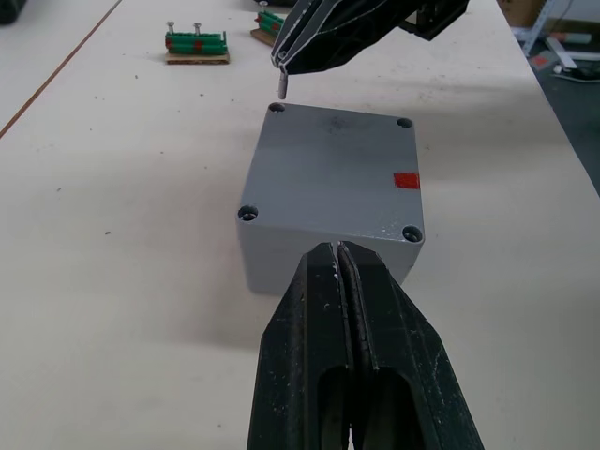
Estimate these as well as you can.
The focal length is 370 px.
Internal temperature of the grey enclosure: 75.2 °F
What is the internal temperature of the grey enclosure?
The internal temperature of the grey enclosure is 75.2 °F.
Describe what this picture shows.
Dark robot grippers are over a white table with a grey box that has a red mark on top, and small green items lie further back.
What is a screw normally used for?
A screw is normally used to fasten parts together.
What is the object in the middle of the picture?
A grey box
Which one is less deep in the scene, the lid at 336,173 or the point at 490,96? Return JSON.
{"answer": "lid at 336,173"}
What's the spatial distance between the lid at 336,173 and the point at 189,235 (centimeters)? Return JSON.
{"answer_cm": 8.5}
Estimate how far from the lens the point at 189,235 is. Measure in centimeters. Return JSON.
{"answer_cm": 18.9}
